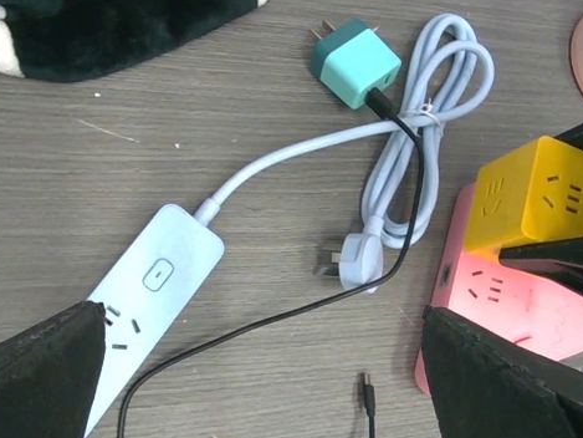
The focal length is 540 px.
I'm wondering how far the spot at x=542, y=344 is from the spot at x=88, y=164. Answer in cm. 30.4
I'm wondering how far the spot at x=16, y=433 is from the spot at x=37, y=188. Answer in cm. 23.7
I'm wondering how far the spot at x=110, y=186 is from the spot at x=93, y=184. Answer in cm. 0.9
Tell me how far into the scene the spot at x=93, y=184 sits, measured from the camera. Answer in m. 0.314
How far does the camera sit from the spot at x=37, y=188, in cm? 30.4
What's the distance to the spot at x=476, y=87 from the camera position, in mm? 413
